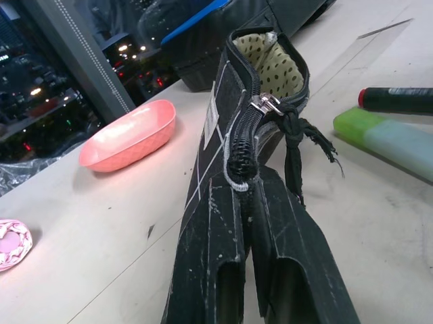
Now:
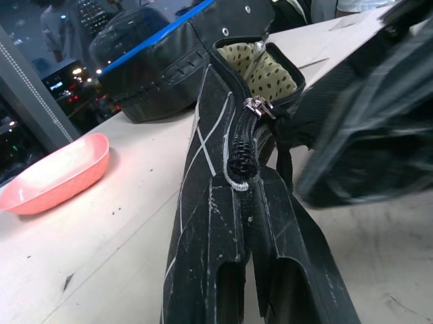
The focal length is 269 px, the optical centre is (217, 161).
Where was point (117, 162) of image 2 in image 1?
[181, 127]
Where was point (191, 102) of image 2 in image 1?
hidden
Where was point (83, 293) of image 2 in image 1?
[167, 241]
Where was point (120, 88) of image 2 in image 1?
[182, 55]
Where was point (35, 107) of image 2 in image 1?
[97, 77]
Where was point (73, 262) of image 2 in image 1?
[152, 214]
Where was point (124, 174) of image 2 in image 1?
[190, 138]
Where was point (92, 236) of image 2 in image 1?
[167, 193]
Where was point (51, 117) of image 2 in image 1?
[110, 88]
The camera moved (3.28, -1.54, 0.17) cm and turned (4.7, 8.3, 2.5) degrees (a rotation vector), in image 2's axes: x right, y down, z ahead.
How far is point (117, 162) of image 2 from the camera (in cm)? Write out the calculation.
In image 1: (181, 127)
Lens distortion: small
With the camera's turn undone = (181, 127) rotated by (-4.7, -8.3, -2.5) degrees = (140, 151)
Shift in x = 140 - 117 = 23 px
Pixels from centre = 140 - 217 = -77 px
Depth = (focal length · move right - pixels from centre · move ahead) / shift = (269 · 3.28 - (-77) · 0.17) / 23 = (882.32 - (-13.09)) / 23 = 895.41 / 23 = 38.9 cm
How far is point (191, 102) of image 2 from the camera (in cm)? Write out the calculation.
In image 1: hidden, so can't triangulate
Depth ≈ 42.1 cm
